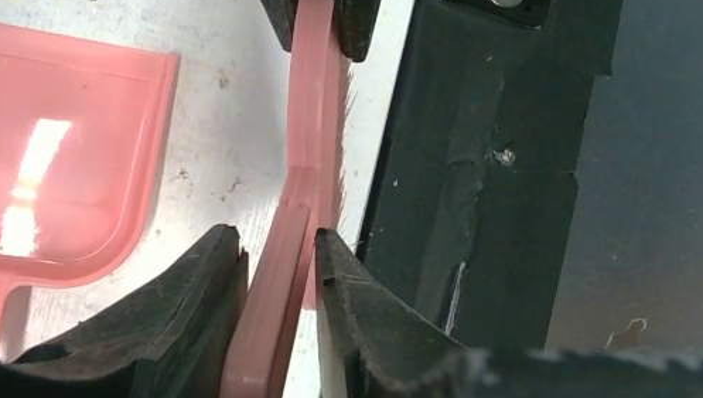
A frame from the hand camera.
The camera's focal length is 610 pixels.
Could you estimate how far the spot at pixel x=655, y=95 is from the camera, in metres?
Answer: 0.427 m or so.
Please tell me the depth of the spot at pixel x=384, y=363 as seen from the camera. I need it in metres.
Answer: About 0.070 m.
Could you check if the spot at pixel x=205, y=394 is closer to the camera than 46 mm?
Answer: No.
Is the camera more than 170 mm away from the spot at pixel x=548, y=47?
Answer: Yes.
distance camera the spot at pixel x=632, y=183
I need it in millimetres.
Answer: Its depth is about 423 mm.
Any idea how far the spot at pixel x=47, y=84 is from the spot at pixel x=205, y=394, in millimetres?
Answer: Roughly 263 mm in a straight line.
